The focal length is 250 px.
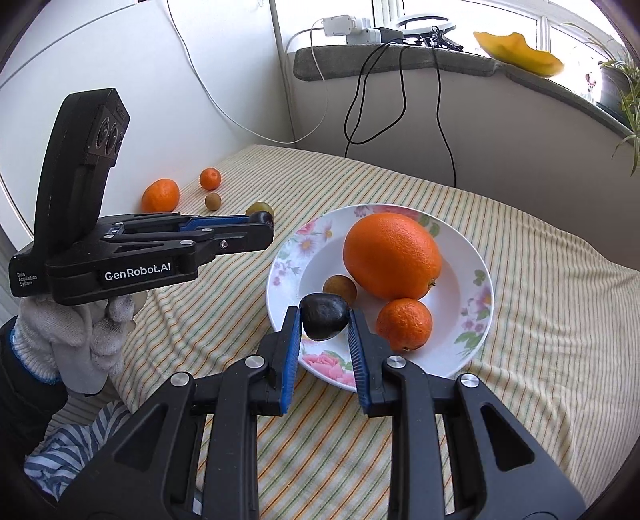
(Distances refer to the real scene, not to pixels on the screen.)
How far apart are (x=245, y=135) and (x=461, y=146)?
17.30 inches

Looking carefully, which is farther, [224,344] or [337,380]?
[224,344]

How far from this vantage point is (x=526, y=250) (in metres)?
0.210

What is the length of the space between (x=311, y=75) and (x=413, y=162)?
28.9 cm

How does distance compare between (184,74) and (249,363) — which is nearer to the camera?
(249,363)

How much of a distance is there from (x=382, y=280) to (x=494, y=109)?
37.1 cm

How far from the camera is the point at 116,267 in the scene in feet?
0.253

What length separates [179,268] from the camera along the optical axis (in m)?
0.103

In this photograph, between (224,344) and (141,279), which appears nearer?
(141,279)

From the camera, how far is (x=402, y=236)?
0.157 metres

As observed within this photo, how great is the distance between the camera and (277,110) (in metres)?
0.518

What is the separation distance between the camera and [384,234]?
0.162 m

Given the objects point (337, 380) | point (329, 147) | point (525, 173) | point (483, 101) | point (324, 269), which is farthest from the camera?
point (329, 147)

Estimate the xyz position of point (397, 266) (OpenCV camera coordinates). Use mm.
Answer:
(50, 9, 155)

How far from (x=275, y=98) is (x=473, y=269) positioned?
0.550m

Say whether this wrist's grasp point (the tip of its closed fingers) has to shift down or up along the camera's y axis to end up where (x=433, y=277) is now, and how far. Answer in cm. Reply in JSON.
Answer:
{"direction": "up", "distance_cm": 2.0}

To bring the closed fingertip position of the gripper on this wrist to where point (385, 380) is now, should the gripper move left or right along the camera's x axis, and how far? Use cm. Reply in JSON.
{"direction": "right", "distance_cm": 2.0}

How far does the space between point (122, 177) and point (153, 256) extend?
355mm

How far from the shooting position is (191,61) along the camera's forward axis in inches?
11.54

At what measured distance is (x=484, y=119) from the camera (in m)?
0.302

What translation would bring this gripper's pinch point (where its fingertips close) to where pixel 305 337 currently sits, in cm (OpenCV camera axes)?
(-1.2, 2.0, 2.9)

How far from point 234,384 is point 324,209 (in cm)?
25.1

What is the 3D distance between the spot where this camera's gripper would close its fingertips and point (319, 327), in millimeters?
23

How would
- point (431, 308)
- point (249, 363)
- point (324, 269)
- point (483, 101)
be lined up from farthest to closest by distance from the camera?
point (483, 101), point (324, 269), point (431, 308), point (249, 363)

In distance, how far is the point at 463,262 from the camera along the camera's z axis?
0.185 metres

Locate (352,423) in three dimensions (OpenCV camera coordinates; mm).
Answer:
(20, 113, 133)

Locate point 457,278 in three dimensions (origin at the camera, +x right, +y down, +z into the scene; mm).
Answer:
(112, 21, 182)
